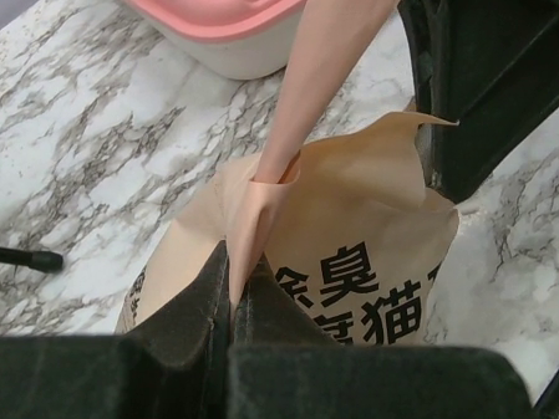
Question: Distance from camera: which is greater, the spot at (x=0, y=143) or the spot at (x=157, y=209)?
(a) the spot at (x=157, y=209)
(b) the spot at (x=0, y=143)
Answer: b

Question: Compare the depth of the spot at (x=496, y=82) and the spot at (x=421, y=88); which is closer to the camera?
(a) the spot at (x=496, y=82)
(b) the spot at (x=421, y=88)
Answer: a

Question: Depth reading at the spot at (x=487, y=72)?
(a) 9 cm
(b) 19 cm
(c) 4 cm
(d) 40 cm
Answer: b

